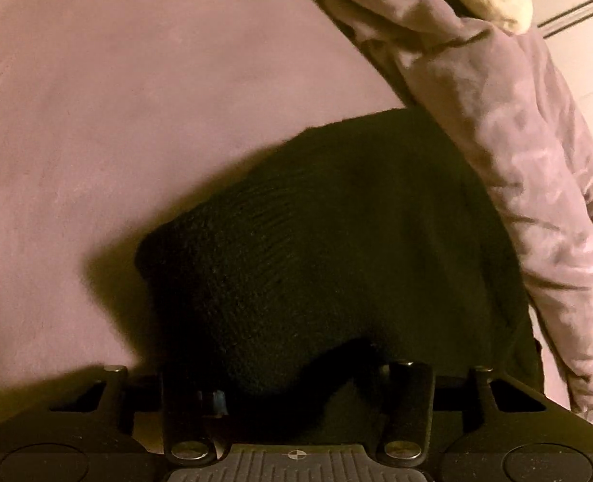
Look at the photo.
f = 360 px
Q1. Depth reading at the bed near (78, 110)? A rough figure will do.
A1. around 12 cm

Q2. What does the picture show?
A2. A black knitted item lies on a pinkish sheet beside a bunched-up blanket, with a dark gripper along the bottom edge.

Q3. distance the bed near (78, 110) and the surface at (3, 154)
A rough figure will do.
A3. around 4 cm

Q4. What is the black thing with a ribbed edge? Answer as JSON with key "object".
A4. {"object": "knitted fabric item"}

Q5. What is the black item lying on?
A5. The black item is lying on a pinkish sheet.

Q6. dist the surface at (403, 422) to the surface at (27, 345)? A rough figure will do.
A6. around 11 cm

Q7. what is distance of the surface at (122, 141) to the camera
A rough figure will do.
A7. around 14 cm

